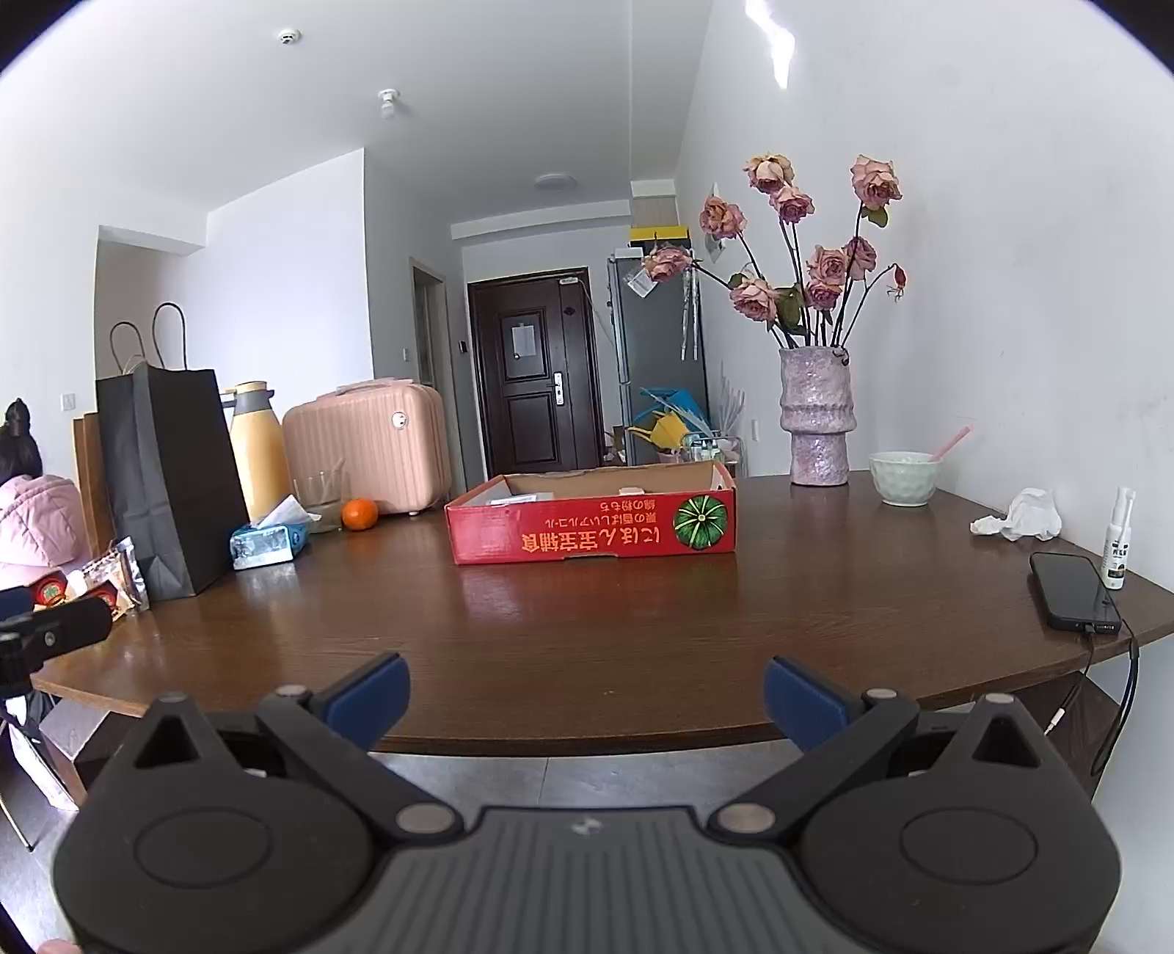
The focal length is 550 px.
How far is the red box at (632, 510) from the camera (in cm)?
60.6
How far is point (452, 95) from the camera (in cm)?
215.2
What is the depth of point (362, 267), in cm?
275.6
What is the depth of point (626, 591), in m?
0.496
